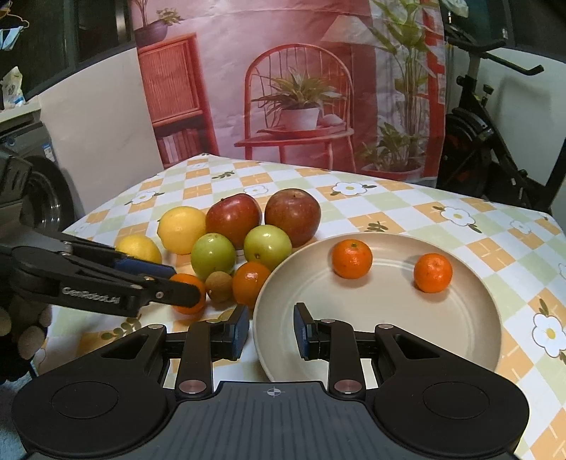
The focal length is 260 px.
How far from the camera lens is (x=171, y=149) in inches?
33.39

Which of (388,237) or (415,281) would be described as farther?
(388,237)

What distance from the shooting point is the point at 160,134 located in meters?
0.808

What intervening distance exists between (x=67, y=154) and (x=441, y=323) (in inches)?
59.77

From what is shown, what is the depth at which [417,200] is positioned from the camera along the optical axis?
1.192ft

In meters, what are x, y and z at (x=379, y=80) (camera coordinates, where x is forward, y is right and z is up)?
(0.827, 0.426, 0.659)

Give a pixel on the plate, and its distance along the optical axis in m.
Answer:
(460,318), 0.174 m

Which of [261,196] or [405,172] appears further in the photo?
[405,172]

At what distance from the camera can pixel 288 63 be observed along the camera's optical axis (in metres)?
0.754

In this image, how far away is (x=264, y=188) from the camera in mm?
443

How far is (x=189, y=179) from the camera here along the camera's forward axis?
53.2 centimetres

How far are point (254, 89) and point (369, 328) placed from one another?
34.07 inches

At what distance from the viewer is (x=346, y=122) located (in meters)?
0.916

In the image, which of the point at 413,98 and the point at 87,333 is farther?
the point at 413,98

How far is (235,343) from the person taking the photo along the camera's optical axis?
10.3 centimetres

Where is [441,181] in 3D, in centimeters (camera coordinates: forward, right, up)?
(116.7, 90.4, 35.0)

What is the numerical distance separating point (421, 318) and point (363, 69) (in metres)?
0.983

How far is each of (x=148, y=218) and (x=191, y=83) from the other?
602 mm
